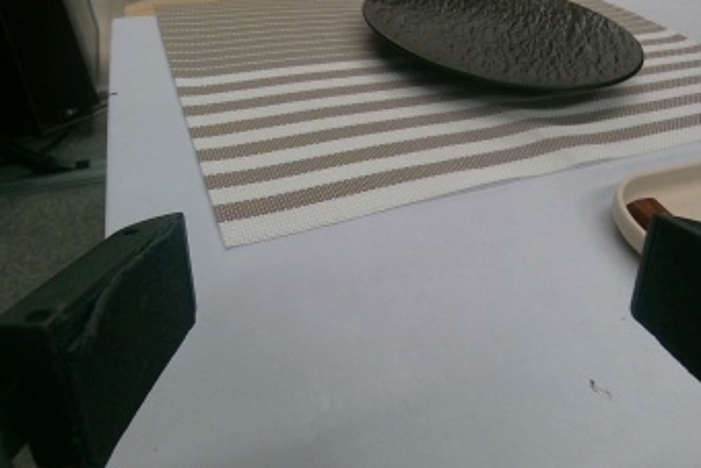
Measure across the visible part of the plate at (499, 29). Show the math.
Physical size ~ 20.4 cm
Edge pixels: (363, 6), (642, 61)
Size in pixels = sqrt((642 - 363)**2 + (61 - 6)**2) = 284 px
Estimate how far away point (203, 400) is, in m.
0.139
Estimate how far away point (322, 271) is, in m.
0.179
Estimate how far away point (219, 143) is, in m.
0.234
